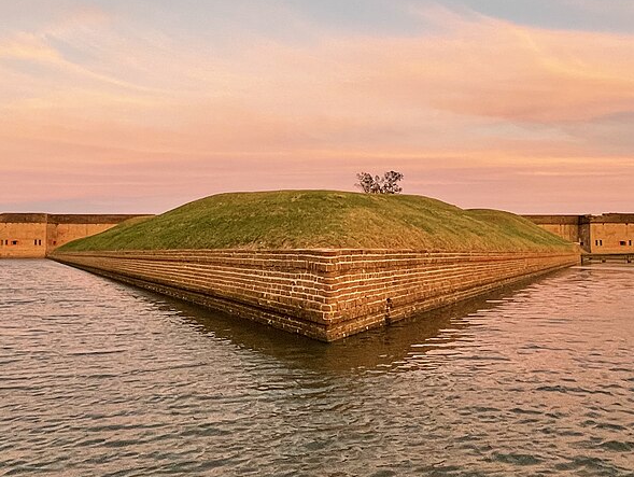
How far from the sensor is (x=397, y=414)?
795 centimetres

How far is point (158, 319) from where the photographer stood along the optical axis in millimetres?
18289

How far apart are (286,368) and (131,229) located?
161 ft

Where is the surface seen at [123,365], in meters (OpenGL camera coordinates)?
(-3.54, -2.32, -11.12)

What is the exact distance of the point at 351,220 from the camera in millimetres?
34025

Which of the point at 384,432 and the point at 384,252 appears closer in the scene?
the point at 384,432

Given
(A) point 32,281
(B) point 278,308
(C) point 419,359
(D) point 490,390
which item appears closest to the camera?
(D) point 490,390

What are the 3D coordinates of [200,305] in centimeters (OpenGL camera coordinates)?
(-444, -255, -2314)

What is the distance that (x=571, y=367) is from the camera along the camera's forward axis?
1089 centimetres

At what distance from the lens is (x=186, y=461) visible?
20.3ft

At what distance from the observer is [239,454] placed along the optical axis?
20.9 feet

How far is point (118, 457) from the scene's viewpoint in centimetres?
632

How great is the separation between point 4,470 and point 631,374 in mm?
9495

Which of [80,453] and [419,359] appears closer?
[80,453]

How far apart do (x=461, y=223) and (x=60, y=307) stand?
112 ft

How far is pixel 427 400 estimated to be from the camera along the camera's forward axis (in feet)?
28.4

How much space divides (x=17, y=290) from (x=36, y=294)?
302 cm

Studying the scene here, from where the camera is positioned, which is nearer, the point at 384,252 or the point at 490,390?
the point at 490,390

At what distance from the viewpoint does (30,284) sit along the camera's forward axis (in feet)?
108

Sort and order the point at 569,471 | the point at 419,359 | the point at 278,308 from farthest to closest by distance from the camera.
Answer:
1. the point at 278,308
2. the point at 419,359
3. the point at 569,471

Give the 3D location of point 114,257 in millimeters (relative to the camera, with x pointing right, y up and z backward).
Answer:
(-14205, -1354, -42474)

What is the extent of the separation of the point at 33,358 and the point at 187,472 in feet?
23.5

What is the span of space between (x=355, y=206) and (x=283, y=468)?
1349 inches
